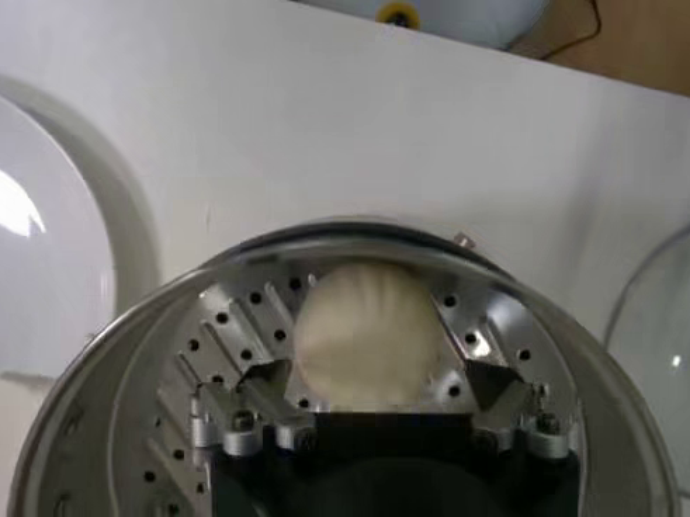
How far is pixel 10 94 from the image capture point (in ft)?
1.246

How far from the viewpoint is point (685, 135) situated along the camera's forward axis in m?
0.380

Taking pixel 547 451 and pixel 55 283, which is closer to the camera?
pixel 547 451

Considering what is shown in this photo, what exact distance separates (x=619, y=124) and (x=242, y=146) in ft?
1.041

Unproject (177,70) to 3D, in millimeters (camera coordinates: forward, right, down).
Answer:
(377, -136, -152)

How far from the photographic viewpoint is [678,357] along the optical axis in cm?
41.8

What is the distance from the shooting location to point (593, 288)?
40.5 centimetres

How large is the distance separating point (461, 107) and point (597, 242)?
0.169 m

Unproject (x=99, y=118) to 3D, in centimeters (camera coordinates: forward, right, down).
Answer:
(38.3, -20.3, -11.5)

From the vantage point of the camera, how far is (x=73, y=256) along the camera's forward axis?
396 mm

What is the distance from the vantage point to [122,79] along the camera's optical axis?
37.8 cm

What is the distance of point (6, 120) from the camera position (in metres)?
0.377

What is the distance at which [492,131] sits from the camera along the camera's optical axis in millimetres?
382

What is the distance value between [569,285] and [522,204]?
0.087m

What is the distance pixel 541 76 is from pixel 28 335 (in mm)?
491

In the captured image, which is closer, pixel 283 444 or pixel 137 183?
pixel 283 444
